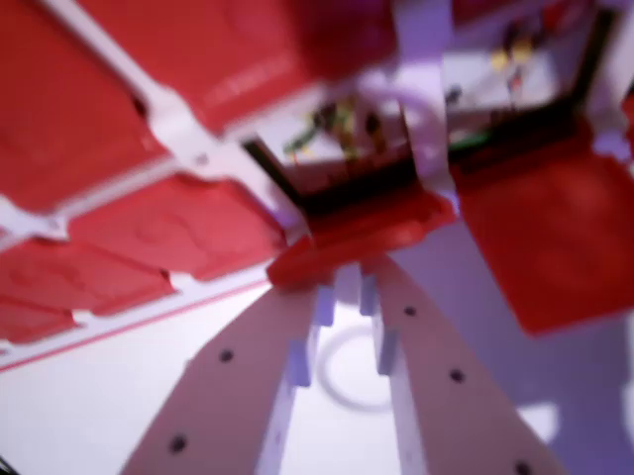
How far away from the viewer does pixel x=293, y=452 sit? I need it in mm. Just the number. -> 128
Would you say pixel x=26, y=296 sits under 50 mm away from the camera? Yes or no? -> No
What is the distance between pixel x=25, y=392 and pixel x=26, y=296, measured point to point? I need it in mm. Just the number. -> 93
Please report the distance between the lens and pixel x=25, y=392. I need it in mm. Just the number. -> 134
